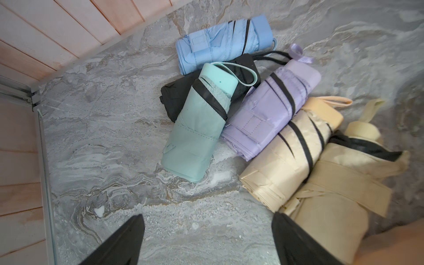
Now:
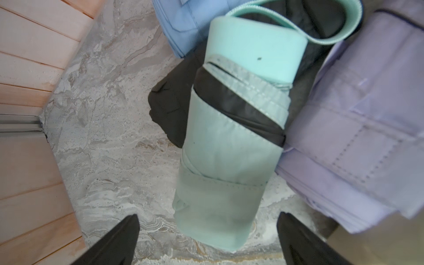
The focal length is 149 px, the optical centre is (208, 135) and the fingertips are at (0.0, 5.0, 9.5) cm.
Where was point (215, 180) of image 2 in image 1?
[193, 130]
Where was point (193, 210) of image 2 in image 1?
[177, 150]
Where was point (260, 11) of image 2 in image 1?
[223, 66]
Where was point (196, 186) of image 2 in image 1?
[182, 133]
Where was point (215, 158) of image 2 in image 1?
[195, 119]
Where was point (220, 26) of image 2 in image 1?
[208, 66]
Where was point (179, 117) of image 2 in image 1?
[178, 103]
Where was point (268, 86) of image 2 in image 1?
[222, 93]
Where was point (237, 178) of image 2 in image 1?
[203, 132]
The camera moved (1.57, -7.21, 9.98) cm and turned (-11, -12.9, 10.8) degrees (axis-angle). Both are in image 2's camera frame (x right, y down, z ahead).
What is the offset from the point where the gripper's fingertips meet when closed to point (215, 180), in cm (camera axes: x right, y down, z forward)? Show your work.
In image 1: (193, 130)
Lens distortion: small
Corrected for the turn = (193, 130) rotated by (11, 12.9, -10.8) degrees = (223, 101)
Disparity in y = 101 - 180 = -79 px
Pixels from centre = 101 - 135 = -34 px
Depth = (focal length × move down - pixels from centre × move ahead) / disparity = (149 × (-7.21) - (-34) × 9.98) / (-79) = (-1074.29 - (-339.32)) / (-79) = -734.97 / (-79) = 9.3 cm
Right of the camera ≈ 0.5 cm
Down from the camera ≈ 2.6 cm
From the fingertips = (right, down, depth) - fingertips = (0.5, 2.6, 9.3) - (0.0, 5.0, 9.5) = (0.5, -2.4, -0.2) cm
Between the fingers? no
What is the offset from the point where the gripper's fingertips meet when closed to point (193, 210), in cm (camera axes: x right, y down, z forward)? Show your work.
In image 1: (177, 150)
Lens distortion: small
Corrected for the turn = (177, 150) rotated by (11, 12.9, -10.8) degrees = (212, 124)
Disparity in y = 124 - 210 = -86 px
Pixels from centre = 124 - 135 = -11 px
Depth = (focal length × move down - pixels from centre × move ahead) / disparity = (149 × (-7.21) - (-11) × 9.98) / (-86) = (-1074.29 - (-109.78)) / (-86) = -964.51 / (-86) = 11.2 cm
Right of the camera ≈ -1.1 cm
Down from the camera ≈ 5.3 cm
From the fingertips = (right, down, depth) - fingertips = (-1.1, 5.3, 11.2) - (0.0, 5.0, 9.5) = (-1.1, 0.3, 1.7) cm
Between the fingers? maybe
